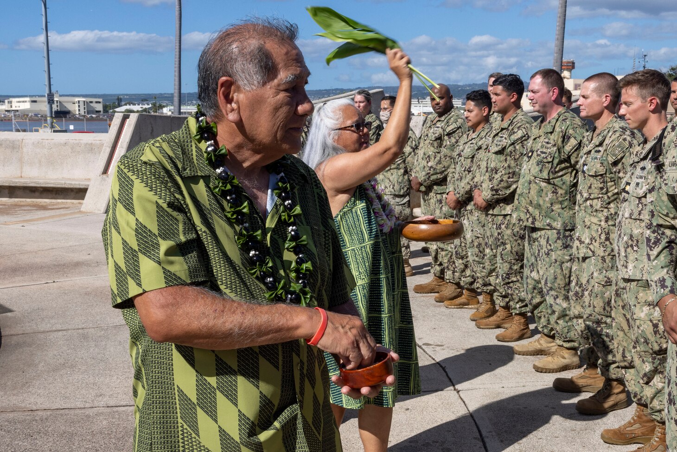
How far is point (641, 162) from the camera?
3381 millimetres

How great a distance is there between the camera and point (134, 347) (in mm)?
2043

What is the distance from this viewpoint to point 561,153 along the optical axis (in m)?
5.55

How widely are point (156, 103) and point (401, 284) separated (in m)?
55.7

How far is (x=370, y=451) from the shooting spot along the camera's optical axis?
3654mm

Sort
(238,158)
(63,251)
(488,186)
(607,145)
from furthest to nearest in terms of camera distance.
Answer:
(63,251)
(488,186)
(607,145)
(238,158)

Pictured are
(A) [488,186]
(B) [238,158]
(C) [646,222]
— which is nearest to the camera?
(B) [238,158]

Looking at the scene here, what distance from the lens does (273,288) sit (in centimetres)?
196

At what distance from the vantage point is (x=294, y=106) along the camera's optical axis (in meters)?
2.05

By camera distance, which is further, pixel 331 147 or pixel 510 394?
pixel 510 394

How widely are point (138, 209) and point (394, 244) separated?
247cm

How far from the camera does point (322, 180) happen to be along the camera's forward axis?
3.66m

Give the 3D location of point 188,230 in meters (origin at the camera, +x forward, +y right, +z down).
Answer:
(1.82, -0.40, 0.01)

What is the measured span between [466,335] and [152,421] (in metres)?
4.94

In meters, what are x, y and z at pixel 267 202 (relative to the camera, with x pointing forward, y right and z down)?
(2.13, -0.22, -0.07)

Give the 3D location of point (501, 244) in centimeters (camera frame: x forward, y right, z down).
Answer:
(657, 157, 18)

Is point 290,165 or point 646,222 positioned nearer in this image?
point 290,165

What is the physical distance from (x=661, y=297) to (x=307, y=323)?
68.6 inches

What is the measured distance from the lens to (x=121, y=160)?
6.28ft

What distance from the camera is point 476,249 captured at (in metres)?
7.18

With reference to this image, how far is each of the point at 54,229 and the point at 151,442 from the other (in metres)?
9.55

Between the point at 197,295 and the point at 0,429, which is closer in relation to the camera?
the point at 197,295

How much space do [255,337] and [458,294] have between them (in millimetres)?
6316
